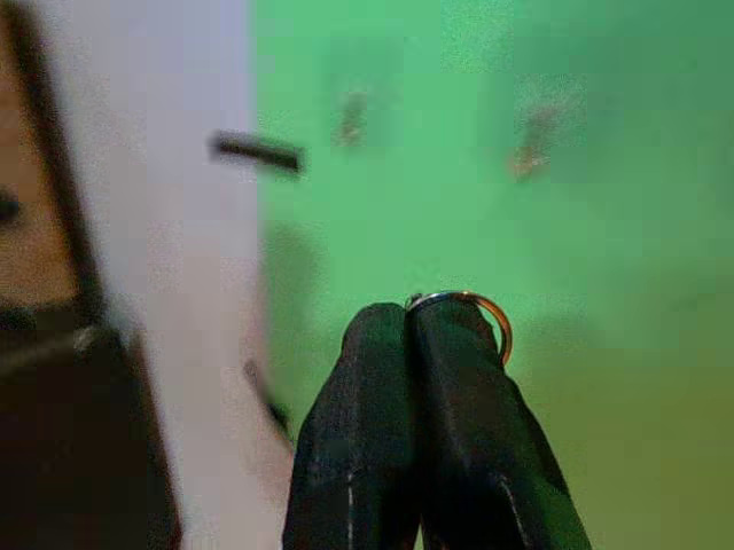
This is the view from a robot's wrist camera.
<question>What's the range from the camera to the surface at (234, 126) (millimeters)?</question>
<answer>approximately 321 mm</answer>
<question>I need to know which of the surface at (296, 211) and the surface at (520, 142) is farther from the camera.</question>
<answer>the surface at (296, 211)</answer>
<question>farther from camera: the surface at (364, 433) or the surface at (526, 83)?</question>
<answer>the surface at (526, 83)</answer>
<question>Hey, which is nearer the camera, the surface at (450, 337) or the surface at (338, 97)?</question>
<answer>the surface at (450, 337)</answer>
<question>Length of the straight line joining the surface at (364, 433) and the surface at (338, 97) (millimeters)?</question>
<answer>approximately 211 mm</answer>
